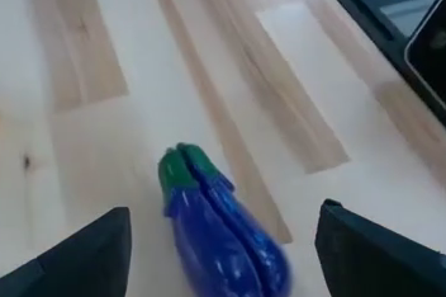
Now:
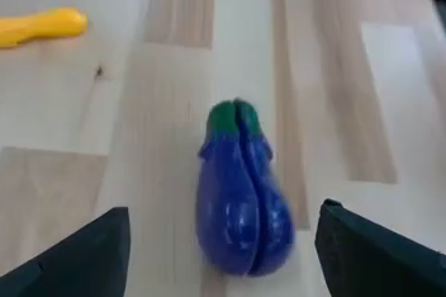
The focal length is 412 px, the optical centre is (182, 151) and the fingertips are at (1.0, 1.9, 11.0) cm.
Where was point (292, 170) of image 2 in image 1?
[253, 184]
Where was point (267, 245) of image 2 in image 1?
[270, 285]
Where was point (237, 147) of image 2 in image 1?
[201, 198]
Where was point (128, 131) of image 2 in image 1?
[83, 213]
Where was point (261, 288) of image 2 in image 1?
out of view
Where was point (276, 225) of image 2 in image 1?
[270, 262]
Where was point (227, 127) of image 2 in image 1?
[183, 180]
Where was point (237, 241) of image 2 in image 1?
[241, 295]
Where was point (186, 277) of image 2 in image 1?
out of view
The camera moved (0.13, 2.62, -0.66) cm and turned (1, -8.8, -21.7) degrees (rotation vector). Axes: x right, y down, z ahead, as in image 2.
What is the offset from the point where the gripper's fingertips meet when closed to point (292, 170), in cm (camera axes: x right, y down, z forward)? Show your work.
In image 1: (253, 184)
Lens distortion: small
Corrected for the turn = (253, 184) rotated by (-1, 8.8, 21.7) degrees = (300, 229)
Parallax in y = 229 − 170 = 59 px
Pixels from centre = 229 − 151 = 78 px
Depth = (focal length × move down − pixels from centre × move ahead) ÷ parallax = (412 × 2.62 − 78 × (-0.66)) ÷ 59 = (1079.44 − (-51.48)) ÷ 59 = 1130.92 ÷ 59 = 19.2 cm
Right of the camera = (x − centre x) × depth ÷ focal length = (292 − 182) × 19.2 ÷ 412 = 5.1 cm
Down from the camera = (y − centre y) × depth ÷ focal length = (170 − 151) × 19.2 ÷ 412 = 0.9 cm
Offset = (right, down, depth) − fingertips = (5.1, 0.9, 19.2) − (1.0, 1.9, 11.0) = (4.1, -1.0, 8.2) cm
Between the fingers? no
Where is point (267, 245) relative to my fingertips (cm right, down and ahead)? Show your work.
In image 1: (270, 285)
Lens distortion: small
Corrected for the turn = (270, 285) rotated by (-1, 8.8, 21.7) degrees = (277, 334)
Parallax in y = 334 − 245 = 89 px
Pixels from centre = 334 − 151 = 183 px
Depth = (focal length × move down − pixels from centre × move ahead) ÷ parallax = (412 × 2.62 − 183 × (-0.66)) ÷ 89 = (1079.44 − (-120.78)) ÷ 89 = 1200.22 ÷ 89 = 13.5 cm
Right of the camera = (x − centre x) × depth ÷ focal length = (267 − 182) × 13.5 ÷ 412 = 2.8 cm
Down from the camera = (y − centre y) × depth ÷ focal length = (245 − 151) × 13.5 ÷ 412 = 3.1 cm
Offset = (right, down, depth) − fingertips = (2.8, 3.1, 13.5) − (1.0, 1.9, 11.0) = (1.8, 1.2, 2.5) cm
Between the fingers? no
